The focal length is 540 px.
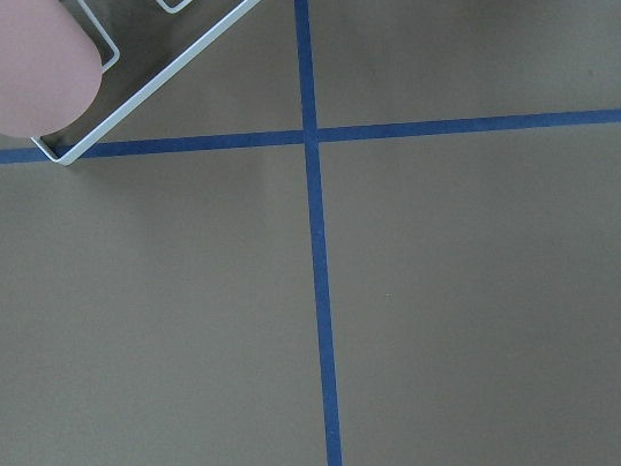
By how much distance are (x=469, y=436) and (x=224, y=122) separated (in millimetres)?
273

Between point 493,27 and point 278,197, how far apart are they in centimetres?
19.4

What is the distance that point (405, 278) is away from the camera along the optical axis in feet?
1.206

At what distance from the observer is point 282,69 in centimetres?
37.5

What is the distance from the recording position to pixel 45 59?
274 mm

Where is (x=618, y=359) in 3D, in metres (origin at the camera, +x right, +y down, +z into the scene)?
(0.213, 0.088, 0.364)

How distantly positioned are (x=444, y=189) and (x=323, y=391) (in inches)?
6.37

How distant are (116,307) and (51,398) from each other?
74mm

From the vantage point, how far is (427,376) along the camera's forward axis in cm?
36.4

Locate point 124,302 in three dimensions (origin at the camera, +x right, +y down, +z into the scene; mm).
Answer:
(-126, 47, 368)

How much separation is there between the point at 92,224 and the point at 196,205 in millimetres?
71

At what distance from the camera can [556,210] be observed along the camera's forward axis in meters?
0.369

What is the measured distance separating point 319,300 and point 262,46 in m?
0.181

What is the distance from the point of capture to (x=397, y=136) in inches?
14.65

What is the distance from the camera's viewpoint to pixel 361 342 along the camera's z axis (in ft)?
1.200

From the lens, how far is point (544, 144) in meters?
0.371

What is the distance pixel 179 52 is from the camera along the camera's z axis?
376 millimetres

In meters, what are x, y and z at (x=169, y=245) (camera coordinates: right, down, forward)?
(-0.096, 0.008, 0.370)
